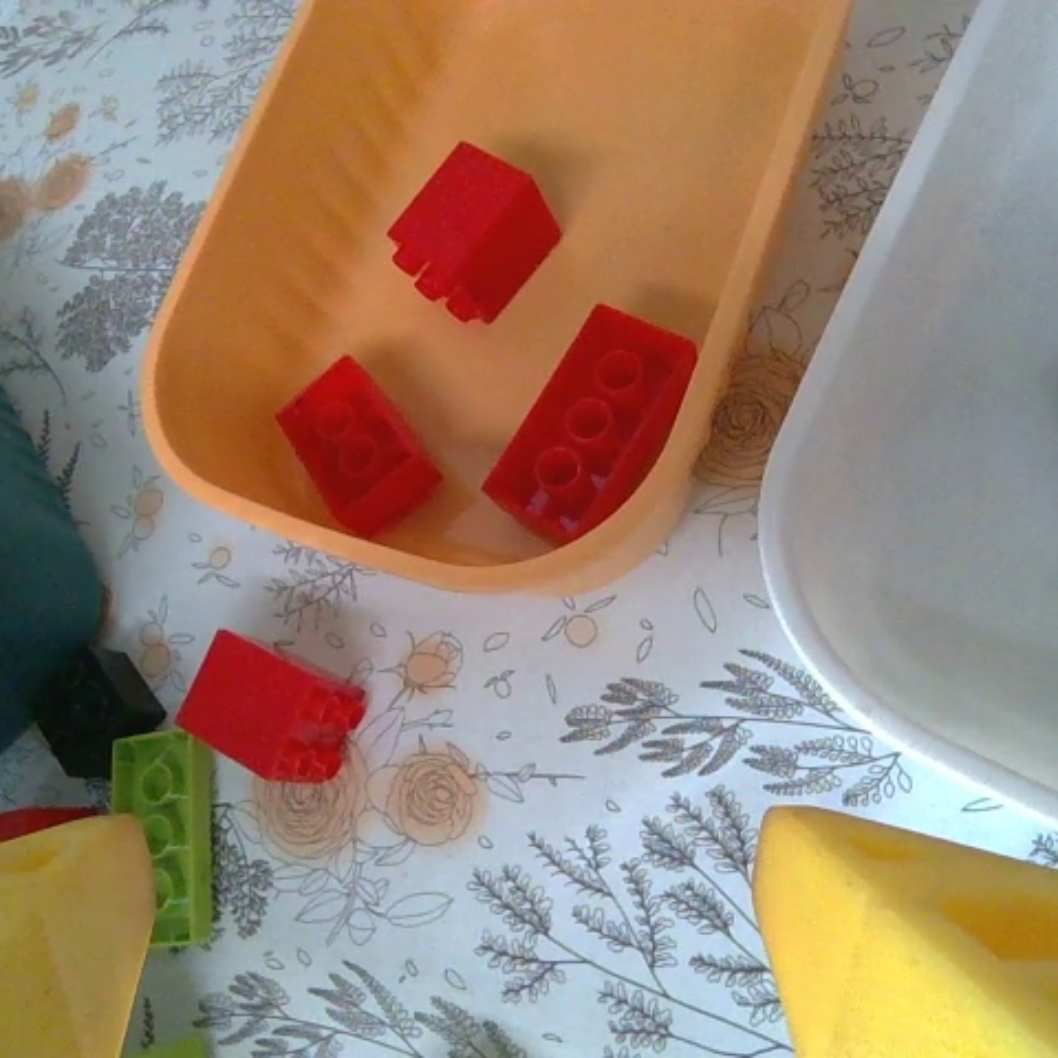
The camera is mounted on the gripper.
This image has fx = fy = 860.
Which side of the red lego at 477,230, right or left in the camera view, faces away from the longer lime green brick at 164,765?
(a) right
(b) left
a
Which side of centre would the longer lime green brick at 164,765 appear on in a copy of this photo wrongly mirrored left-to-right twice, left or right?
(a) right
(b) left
b
